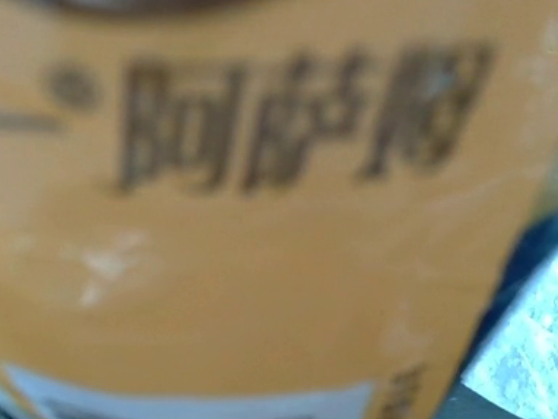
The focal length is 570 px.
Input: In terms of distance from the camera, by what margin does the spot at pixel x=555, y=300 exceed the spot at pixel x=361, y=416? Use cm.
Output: ~30.2 centimetres
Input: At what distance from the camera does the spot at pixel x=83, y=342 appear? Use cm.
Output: ~5.1 centimetres
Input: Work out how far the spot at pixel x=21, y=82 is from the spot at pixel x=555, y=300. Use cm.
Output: ~38.1 centimetres
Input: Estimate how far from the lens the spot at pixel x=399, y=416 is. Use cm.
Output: ~6.2 centimetres
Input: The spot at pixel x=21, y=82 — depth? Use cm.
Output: ~4.2 centimetres
